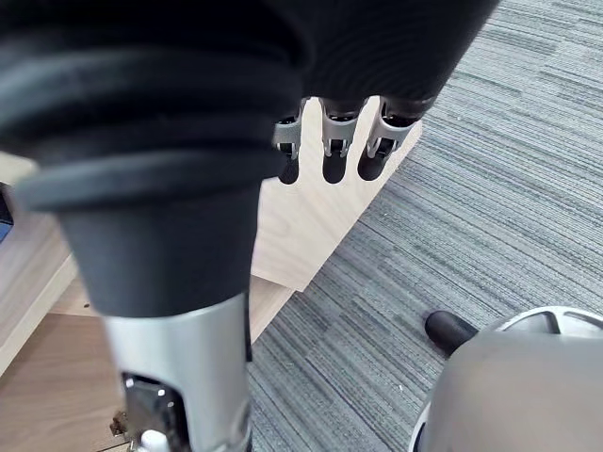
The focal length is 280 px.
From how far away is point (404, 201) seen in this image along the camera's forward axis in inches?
25.07

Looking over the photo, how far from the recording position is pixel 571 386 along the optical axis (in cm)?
11.6

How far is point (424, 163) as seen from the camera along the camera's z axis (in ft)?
2.122

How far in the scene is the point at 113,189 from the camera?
1.71 inches

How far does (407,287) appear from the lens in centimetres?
57.9

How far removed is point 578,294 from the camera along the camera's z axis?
47.1cm

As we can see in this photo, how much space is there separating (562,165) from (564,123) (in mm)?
96

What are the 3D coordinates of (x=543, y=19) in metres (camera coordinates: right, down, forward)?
(0.583, -0.507, 0.645)

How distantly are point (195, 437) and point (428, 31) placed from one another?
10.2 centimetres

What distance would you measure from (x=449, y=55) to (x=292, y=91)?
0.044 metres

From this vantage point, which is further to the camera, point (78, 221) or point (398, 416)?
point (398, 416)

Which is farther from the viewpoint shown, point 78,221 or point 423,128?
point 423,128

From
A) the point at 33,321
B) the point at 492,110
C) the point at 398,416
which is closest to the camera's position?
the point at 33,321

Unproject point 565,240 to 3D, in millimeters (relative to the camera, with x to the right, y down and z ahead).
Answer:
(484, 11, 501)

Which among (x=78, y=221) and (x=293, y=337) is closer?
(x=78, y=221)

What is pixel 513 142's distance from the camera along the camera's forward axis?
0.590m

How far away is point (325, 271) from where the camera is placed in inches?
25.83

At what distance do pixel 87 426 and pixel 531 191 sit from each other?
921mm

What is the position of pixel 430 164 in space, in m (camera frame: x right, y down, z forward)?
(0.306, -0.160, 0.642)

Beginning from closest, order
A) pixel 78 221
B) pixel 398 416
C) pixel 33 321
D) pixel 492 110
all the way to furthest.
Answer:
pixel 78 221
pixel 33 321
pixel 398 416
pixel 492 110

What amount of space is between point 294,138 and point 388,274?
1.715 feet

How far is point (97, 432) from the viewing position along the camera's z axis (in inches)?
18.99

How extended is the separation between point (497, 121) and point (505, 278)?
34.4 cm
